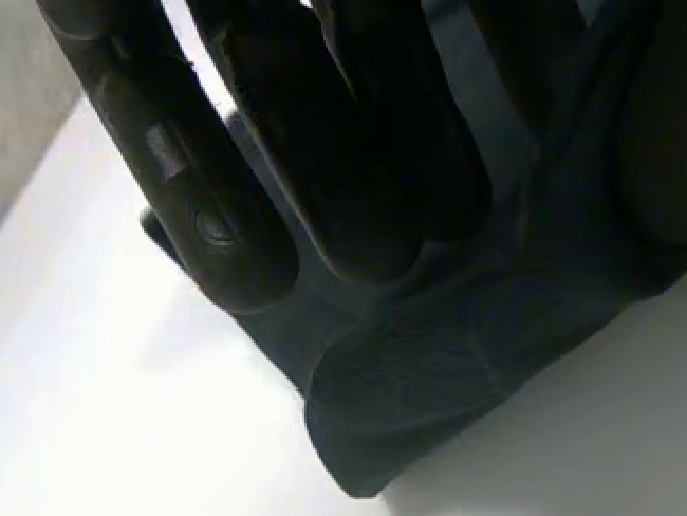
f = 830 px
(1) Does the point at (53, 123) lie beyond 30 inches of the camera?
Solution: No.
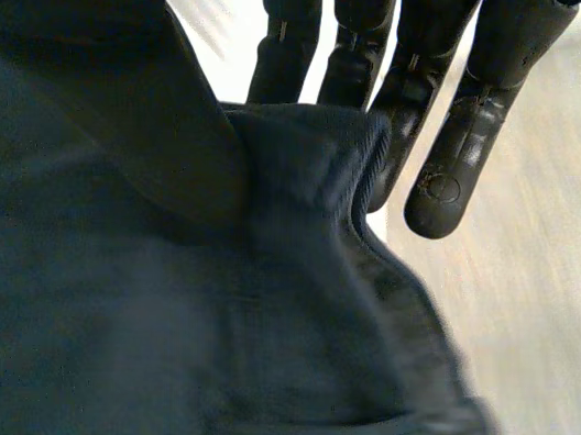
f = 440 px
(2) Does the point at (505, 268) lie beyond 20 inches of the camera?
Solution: Yes.
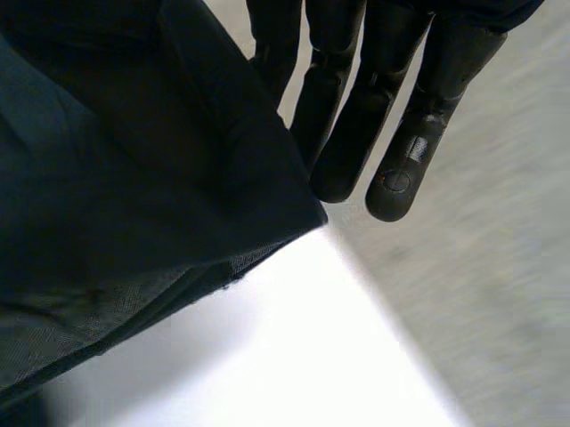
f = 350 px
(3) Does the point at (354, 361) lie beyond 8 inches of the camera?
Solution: Yes.
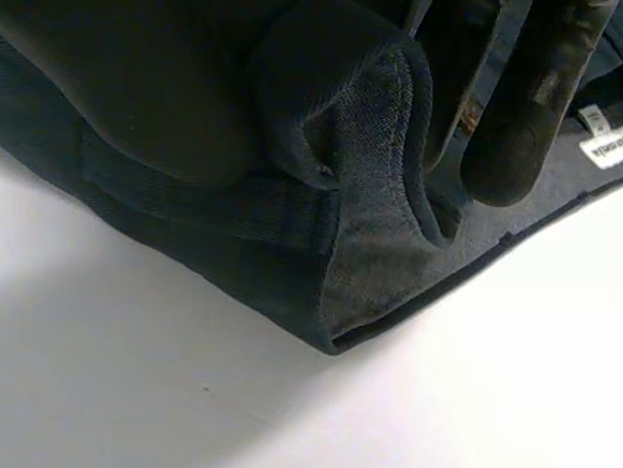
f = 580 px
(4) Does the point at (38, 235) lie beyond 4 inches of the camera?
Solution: Yes.
